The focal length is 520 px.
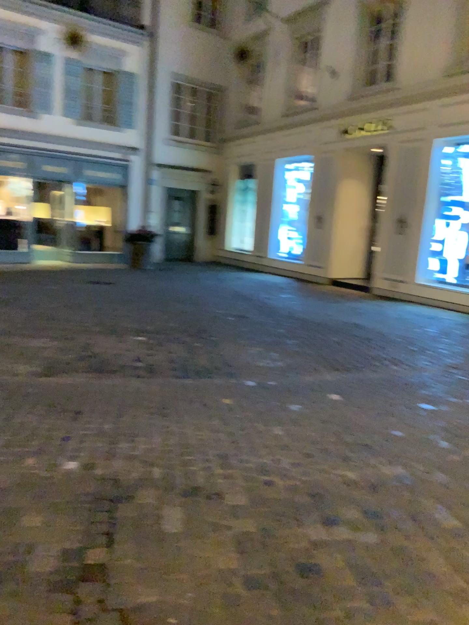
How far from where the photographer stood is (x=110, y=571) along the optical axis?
1.97 m

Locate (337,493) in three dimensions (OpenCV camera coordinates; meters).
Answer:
(0.52, 0.94, 2.59)

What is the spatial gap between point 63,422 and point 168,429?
2.20 ft

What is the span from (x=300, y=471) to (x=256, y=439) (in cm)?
45

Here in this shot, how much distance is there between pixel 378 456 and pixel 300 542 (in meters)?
1.02

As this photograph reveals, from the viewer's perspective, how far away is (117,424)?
130 inches

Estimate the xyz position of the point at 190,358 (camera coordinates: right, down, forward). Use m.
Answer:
(-0.41, 0.51, 4.98)

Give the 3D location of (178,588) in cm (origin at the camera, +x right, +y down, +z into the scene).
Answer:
(-20, 104, 190)

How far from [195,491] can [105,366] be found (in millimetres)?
2275

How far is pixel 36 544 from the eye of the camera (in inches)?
82.0

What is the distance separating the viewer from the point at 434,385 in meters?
4.40

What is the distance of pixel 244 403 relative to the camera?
3861 millimetres

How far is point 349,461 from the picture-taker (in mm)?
2957

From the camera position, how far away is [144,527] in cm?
224

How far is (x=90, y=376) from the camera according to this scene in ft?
14.1

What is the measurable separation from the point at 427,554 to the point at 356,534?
0.29 m

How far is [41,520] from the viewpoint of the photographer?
88.3 inches
